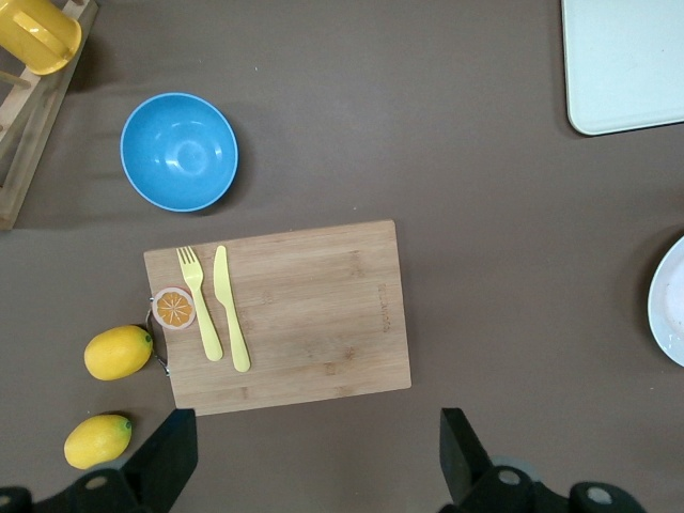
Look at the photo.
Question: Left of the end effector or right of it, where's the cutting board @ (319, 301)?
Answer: left

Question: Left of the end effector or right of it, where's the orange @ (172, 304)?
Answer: left

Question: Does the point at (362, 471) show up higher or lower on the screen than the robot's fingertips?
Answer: lower

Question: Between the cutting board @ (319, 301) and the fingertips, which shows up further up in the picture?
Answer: the cutting board @ (319, 301)

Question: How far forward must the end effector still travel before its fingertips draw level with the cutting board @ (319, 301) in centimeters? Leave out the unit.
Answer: 39.0

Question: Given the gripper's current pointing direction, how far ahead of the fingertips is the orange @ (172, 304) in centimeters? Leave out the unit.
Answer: 37.9

